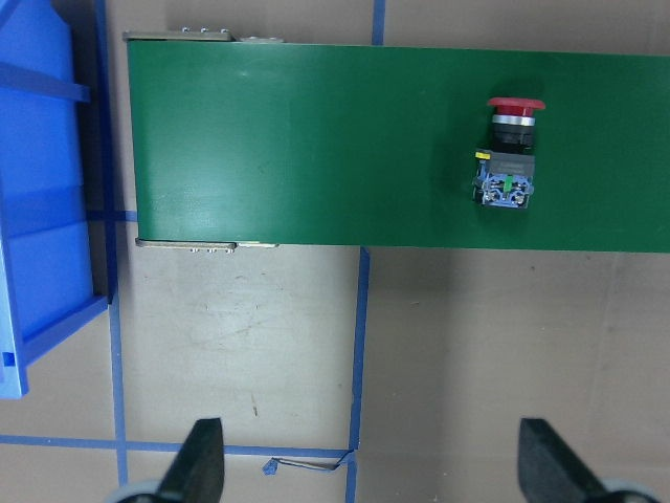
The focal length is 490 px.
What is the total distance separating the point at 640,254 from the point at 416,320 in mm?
220

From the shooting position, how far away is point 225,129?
1.209ft

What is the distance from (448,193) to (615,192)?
0.425ft

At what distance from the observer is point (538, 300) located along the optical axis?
1.532 feet

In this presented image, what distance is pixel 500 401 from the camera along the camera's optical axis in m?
0.489

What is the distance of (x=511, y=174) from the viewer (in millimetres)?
357

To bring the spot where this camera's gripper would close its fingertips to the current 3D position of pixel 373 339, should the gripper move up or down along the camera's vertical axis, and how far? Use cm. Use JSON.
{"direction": "down", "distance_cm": 2.6}

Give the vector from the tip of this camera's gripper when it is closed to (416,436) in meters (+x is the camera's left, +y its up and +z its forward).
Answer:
(-0.068, -0.129, 0.336)

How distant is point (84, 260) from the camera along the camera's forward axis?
444 millimetres

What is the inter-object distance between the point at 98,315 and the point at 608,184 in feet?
1.526

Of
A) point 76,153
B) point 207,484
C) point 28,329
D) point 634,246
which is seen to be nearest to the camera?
point 207,484

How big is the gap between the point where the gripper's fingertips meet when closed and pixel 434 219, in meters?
0.245

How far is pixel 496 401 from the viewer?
1.603ft

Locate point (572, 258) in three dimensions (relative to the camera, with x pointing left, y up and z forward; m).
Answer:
(-0.221, -0.004, 0.459)

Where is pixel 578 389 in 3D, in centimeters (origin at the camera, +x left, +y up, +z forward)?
(-24.1, -13.6, 48.6)

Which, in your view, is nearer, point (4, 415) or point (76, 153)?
point (76, 153)

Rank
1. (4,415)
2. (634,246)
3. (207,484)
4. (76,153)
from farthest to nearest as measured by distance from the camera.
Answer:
(4,415) > (76,153) > (634,246) > (207,484)

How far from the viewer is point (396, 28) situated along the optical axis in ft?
1.366

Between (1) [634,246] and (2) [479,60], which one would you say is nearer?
(2) [479,60]

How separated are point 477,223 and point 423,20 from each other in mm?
183

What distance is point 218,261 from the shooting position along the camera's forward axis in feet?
1.505

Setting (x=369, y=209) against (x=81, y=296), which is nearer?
(x=369, y=209)

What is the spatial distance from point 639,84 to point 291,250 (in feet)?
1.021

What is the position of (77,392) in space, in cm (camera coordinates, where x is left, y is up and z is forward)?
(26.0, -13.9, 48.6)

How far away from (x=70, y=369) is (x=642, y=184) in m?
0.539

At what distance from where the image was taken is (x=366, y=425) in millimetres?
494

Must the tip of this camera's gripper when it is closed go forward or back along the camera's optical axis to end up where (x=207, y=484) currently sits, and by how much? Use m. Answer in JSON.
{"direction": "back", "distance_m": 0.032}
